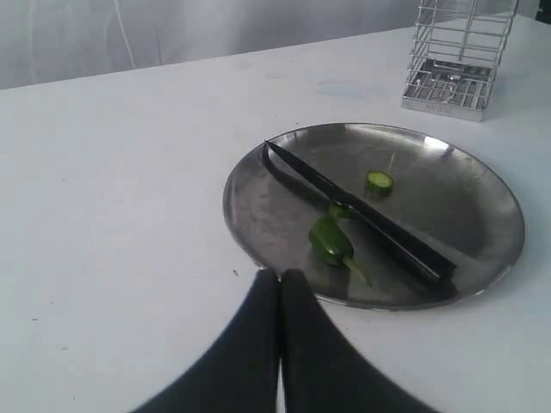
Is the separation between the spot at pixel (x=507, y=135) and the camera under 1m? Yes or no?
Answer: Yes.
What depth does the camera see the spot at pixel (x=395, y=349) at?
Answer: Its depth is about 266mm.
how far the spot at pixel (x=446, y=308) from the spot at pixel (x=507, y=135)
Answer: About 294mm, straight-line.
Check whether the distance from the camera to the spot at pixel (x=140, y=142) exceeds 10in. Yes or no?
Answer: Yes.
